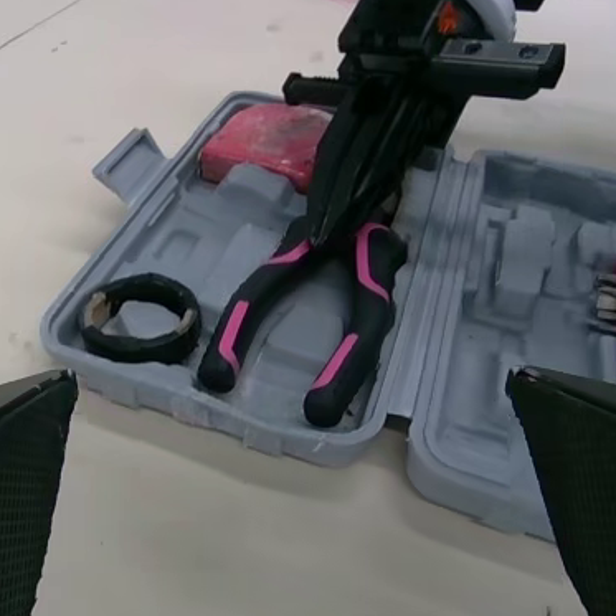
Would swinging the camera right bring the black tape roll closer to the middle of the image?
No
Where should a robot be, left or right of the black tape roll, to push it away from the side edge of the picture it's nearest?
Left
